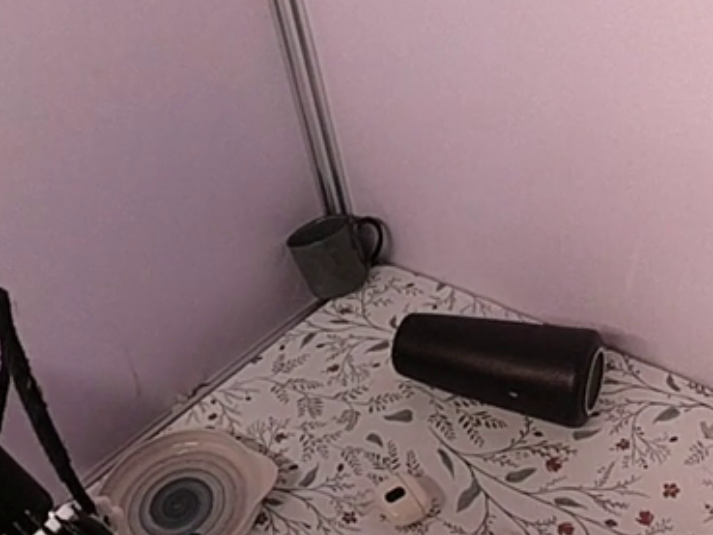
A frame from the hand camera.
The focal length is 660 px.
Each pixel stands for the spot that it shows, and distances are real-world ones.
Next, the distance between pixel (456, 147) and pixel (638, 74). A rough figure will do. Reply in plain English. About 24 cm, straight-line.
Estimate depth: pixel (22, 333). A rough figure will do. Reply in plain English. 65 cm from the camera.
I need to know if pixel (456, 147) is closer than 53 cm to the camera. No.
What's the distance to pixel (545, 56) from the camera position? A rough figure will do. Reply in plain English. Roughly 58 cm from the viewpoint.
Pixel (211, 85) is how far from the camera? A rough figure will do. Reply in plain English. The camera is 74 cm from pixel (211, 85).
